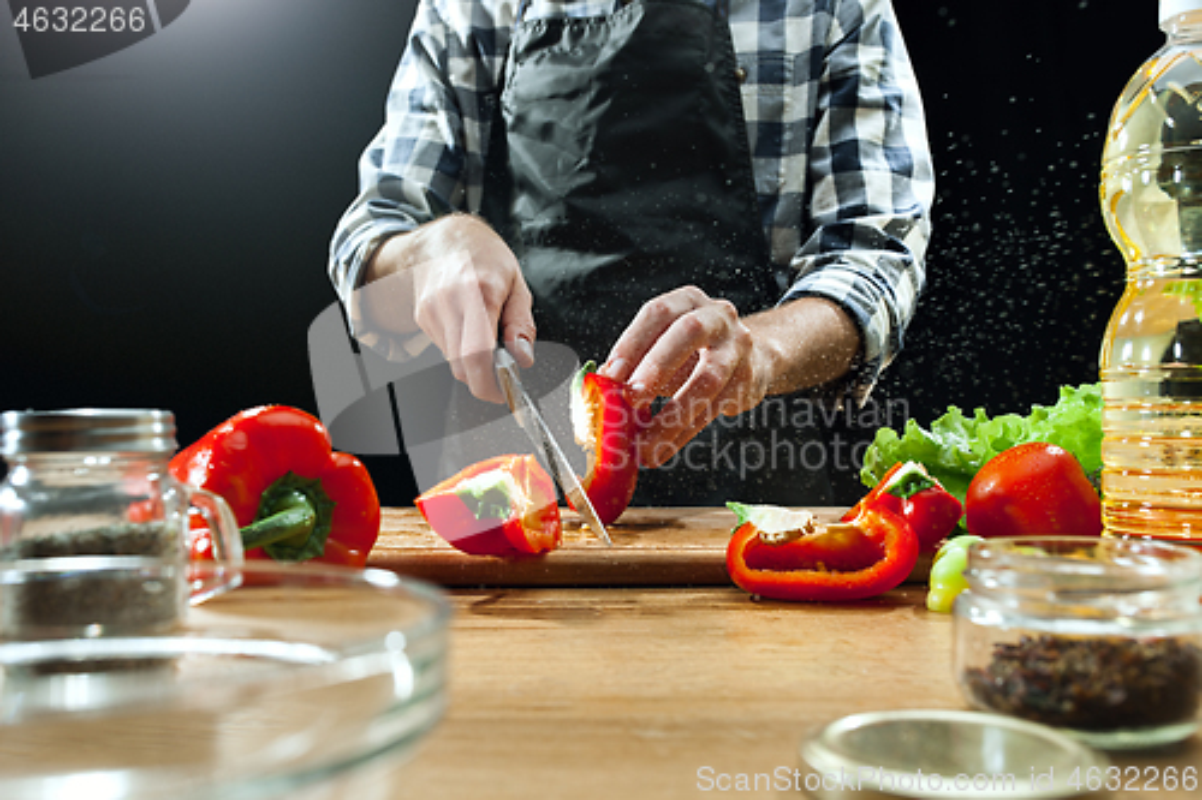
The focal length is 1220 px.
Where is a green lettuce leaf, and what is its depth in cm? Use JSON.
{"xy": [989, 438], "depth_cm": 69.4}
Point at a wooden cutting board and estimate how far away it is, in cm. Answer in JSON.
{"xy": [580, 551], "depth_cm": 58.7}
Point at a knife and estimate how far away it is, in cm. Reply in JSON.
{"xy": [544, 440], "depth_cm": 66.7}
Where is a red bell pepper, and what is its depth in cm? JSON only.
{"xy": [284, 488], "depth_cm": 58.1}
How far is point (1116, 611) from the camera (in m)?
0.366
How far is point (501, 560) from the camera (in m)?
0.572
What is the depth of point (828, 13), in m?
0.923
